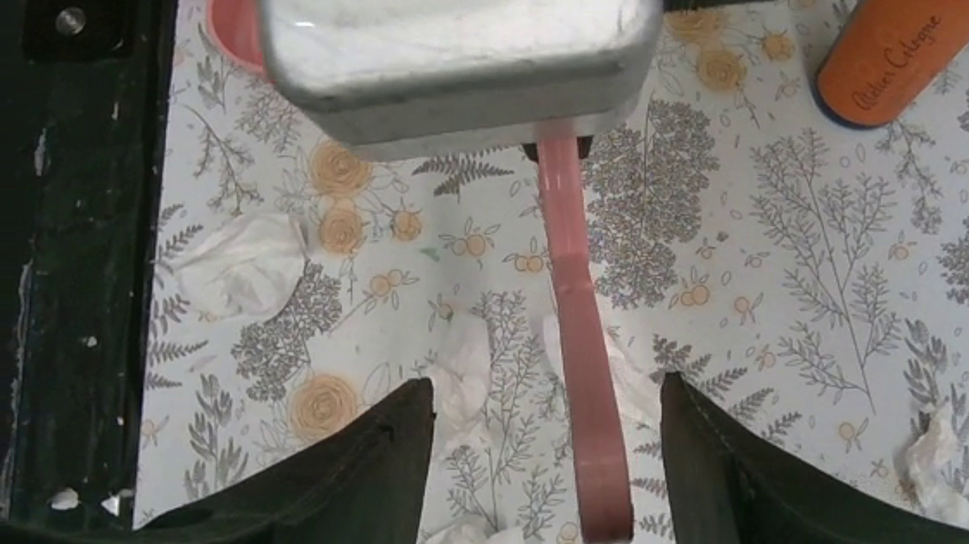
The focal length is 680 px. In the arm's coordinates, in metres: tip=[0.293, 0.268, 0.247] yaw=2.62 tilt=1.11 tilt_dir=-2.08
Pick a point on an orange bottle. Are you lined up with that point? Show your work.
Orange bottle: pixel (899, 7)
Spot straight below the gripper: (566, 440)
Error right in the image ≈ 0.155 m
Error up in the image ≈ 0.188 m
Image right, in the arm's axes = (cos(yaw), sin(yaw)) = (cos(2.62), sin(2.62)) = (-0.867, 0.498)
Image up, in the arm's axes = (-sin(yaw), cos(yaw)) = (-0.498, -0.867)
Move = error right * image right + error up * image up = 0.155 * (-0.867, 0.498) + 0.188 * (-0.498, -0.867) = (-0.228, -0.086) m
Goal = tip + move = (0.293, 0.268) + (-0.228, -0.086) = (0.065, 0.182) m
Distance to move = sqrt((-0.228)^2 + (-0.086)^2) = 0.244 m
Lined up (within 0.02 m)? 0.244 >= 0.02, so no
